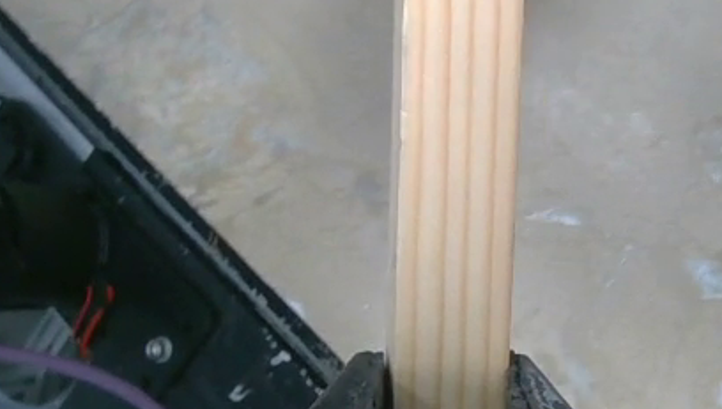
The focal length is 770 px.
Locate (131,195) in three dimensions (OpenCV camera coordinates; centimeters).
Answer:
(-12.4, -0.4, 44.0)

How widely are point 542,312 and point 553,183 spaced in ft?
0.19

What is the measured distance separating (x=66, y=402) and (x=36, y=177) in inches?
5.10

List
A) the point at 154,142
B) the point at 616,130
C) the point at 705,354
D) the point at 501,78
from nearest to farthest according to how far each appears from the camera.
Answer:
the point at 501,78, the point at 705,354, the point at 616,130, the point at 154,142

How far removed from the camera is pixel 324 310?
0.38 metres

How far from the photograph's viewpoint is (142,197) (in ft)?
1.44

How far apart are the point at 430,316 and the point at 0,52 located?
45.1 centimetres

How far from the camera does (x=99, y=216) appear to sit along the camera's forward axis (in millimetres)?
436

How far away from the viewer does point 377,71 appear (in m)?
0.38

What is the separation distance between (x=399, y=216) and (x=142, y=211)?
13.06 inches

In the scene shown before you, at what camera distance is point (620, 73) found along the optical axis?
323 millimetres

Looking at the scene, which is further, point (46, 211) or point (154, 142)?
point (154, 142)

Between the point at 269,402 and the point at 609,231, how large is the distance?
7.44 inches

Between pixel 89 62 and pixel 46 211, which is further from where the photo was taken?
pixel 89 62

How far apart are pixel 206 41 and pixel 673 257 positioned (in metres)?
0.27

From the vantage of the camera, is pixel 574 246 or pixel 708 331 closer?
pixel 708 331

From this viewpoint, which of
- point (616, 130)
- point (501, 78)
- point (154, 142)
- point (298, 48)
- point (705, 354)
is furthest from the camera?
point (154, 142)

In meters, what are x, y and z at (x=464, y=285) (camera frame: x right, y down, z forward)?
(0.017, 0.014, 0.126)

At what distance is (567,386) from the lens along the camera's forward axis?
0.32m

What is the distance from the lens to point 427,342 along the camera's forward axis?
12.6 centimetres

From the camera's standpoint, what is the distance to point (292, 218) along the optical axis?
0.39 m

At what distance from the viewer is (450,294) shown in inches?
4.96

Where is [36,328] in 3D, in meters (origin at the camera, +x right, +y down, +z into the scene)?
(-0.181, 0.070, 0.454)
